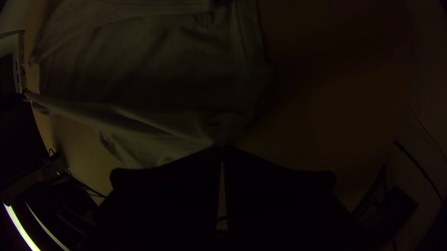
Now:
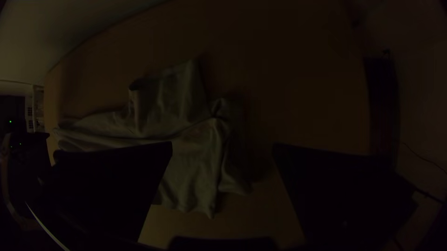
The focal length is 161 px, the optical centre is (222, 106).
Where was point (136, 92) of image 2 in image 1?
out of view
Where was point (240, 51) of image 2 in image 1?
out of view
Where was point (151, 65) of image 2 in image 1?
out of view
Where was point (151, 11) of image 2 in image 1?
out of view
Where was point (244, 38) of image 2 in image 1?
out of view
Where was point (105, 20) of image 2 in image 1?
out of view
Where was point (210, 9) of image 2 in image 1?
out of view
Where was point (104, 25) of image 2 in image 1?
out of view
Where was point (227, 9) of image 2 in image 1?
out of view
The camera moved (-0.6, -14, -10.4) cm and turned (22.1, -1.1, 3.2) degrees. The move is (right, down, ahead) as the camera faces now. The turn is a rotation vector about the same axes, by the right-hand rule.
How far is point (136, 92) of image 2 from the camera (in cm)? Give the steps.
Match in image 1: out of view, so can't triangulate
Depth ≈ 27.6 cm
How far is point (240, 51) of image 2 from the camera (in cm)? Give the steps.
Match in image 1: out of view, so can't triangulate
Depth ≈ 26.8 cm
